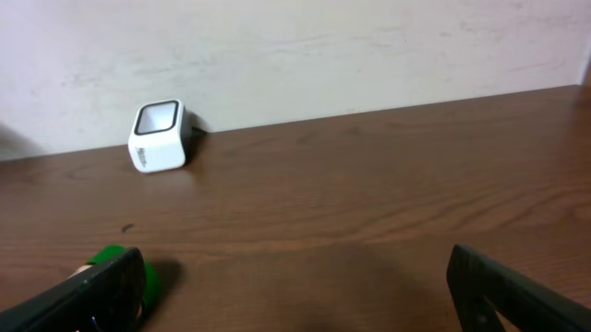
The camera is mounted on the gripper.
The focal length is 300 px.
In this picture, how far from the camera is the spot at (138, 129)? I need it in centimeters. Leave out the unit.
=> 50.8
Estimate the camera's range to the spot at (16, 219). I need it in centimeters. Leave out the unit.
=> 45.3
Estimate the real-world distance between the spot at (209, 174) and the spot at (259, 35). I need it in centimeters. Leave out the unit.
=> 25.7
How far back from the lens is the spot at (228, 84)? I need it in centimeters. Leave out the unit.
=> 56.7
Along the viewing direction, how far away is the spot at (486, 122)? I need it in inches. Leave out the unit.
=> 19.2
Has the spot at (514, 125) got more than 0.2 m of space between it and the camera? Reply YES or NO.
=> YES.
